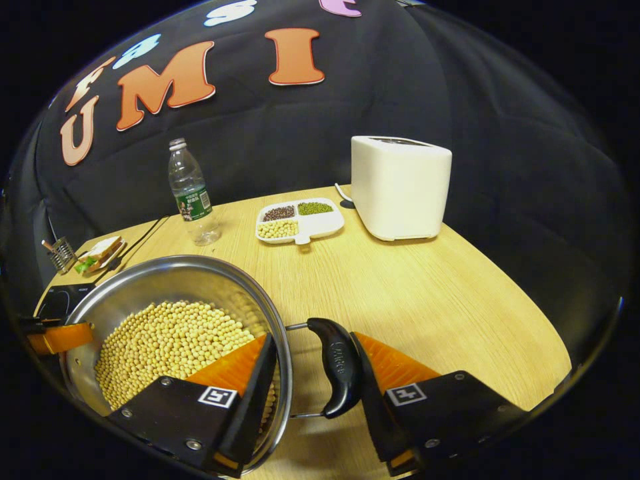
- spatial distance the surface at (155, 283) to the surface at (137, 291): 0.032 metres
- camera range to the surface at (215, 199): 0.595 metres
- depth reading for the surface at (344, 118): 0.537 metres
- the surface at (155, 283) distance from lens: 0.186 metres
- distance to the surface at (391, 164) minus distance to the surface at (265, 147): -0.301 metres
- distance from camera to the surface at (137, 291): 0.175 metres
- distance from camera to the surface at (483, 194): 0.542 metres
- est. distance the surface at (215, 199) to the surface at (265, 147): 0.237 metres
